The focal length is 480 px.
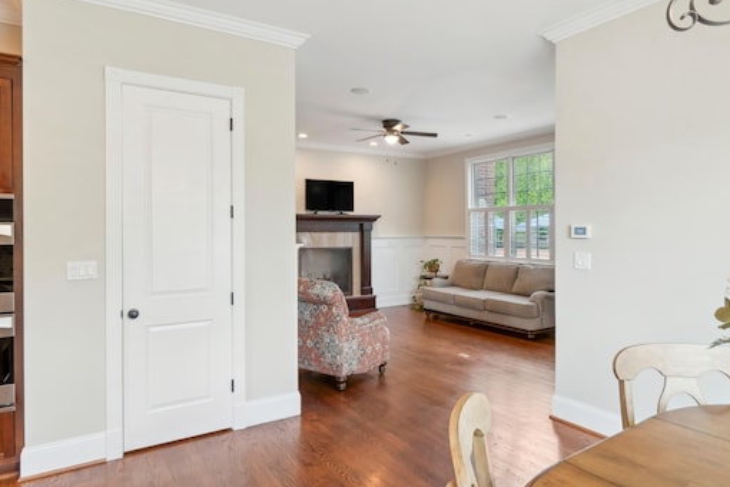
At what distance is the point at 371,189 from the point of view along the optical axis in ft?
28.2

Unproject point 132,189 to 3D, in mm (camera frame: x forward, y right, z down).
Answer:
(3029, -1410, -328)

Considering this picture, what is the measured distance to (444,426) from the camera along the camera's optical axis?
332cm

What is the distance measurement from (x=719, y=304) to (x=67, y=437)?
3.73m

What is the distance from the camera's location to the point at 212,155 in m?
3.26

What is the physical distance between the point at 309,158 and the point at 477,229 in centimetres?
309

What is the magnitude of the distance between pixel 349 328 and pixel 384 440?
122cm

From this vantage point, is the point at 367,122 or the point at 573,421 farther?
the point at 367,122

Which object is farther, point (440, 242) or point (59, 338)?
point (440, 242)

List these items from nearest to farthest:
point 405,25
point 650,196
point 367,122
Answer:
point 650,196 → point 405,25 → point 367,122

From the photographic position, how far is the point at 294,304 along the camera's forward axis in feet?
11.8

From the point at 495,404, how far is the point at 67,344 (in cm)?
295

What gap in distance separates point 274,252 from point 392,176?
5.59 meters

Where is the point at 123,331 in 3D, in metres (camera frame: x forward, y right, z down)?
(3.01, -1.45, 0.53)

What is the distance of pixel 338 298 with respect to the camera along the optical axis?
414cm

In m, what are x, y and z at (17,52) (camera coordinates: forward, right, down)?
(3.37, -2.31, -1.28)

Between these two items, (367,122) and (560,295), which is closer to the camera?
(560,295)

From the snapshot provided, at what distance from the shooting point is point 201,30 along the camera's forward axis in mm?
3226

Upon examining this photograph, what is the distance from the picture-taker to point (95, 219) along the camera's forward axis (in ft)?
9.60

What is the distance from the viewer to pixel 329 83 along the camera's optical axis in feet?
15.4

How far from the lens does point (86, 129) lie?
9.53ft

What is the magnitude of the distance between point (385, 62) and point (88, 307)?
2.85 metres

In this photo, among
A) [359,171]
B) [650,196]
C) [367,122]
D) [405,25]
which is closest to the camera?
[650,196]
